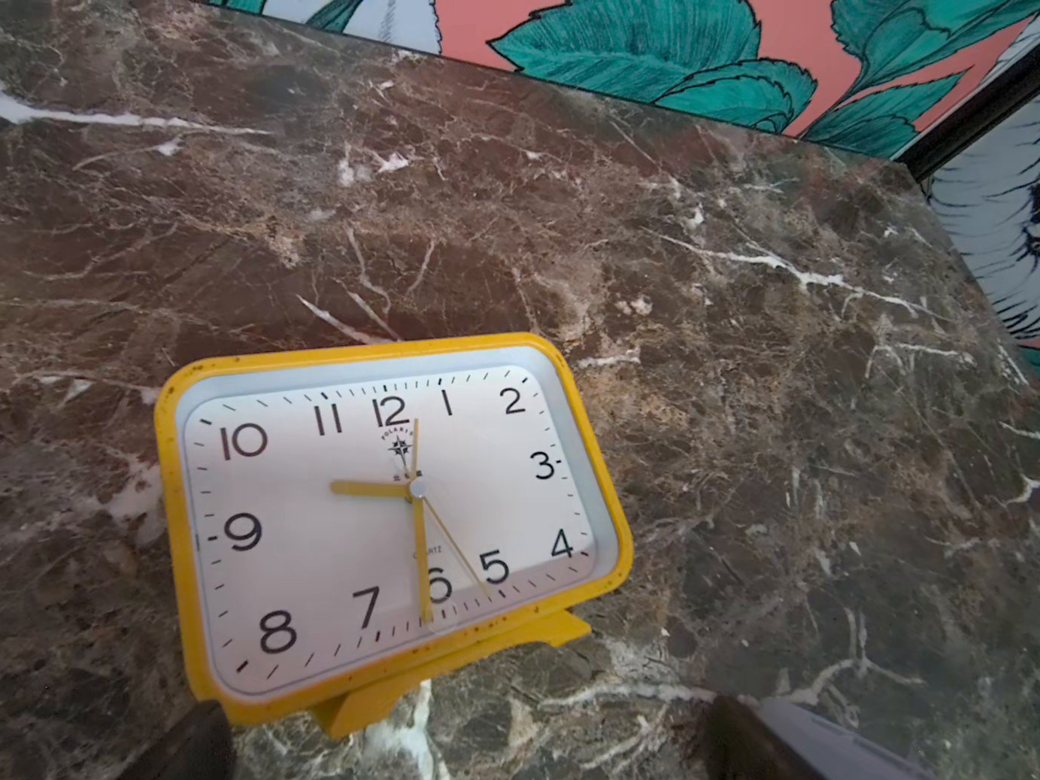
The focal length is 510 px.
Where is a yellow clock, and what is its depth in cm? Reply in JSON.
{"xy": [393, 505], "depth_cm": 17.0}
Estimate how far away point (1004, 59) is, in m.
0.50
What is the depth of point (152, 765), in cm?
7.7
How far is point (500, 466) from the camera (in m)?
0.19
